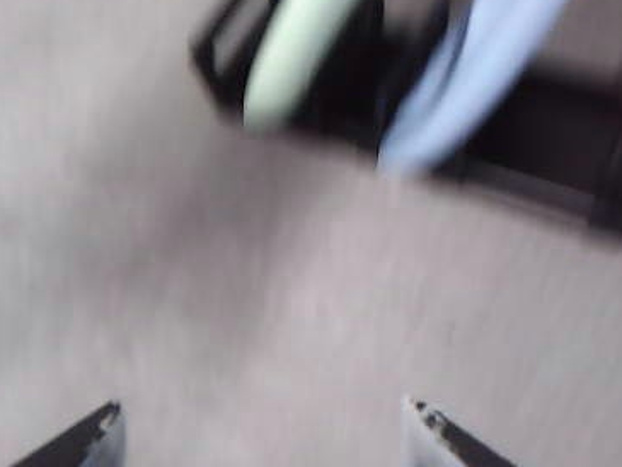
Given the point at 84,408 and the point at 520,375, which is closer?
the point at 520,375

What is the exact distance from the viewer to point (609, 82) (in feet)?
1.819

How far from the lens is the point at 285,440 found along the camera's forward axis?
1.647 ft

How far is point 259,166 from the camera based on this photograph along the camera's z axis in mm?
614

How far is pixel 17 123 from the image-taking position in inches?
27.32

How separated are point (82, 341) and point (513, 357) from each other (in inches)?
12.25

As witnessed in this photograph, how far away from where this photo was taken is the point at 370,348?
0.520 metres

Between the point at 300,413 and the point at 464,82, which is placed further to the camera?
the point at 300,413

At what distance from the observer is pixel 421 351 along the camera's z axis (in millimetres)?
511

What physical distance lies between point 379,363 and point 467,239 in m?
0.109

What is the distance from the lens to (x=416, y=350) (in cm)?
51.3

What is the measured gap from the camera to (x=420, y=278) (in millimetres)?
537

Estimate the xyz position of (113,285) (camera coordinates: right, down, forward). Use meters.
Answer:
(-0.153, 0.040, 0.588)

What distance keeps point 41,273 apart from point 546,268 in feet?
1.259

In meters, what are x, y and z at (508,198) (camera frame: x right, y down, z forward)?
(0.139, -0.024, 0.549)

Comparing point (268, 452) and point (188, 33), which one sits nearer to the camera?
point (268, 452)

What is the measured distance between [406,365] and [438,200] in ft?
0.418

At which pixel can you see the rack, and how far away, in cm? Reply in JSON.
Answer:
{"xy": [607, 149], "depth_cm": 54.2}
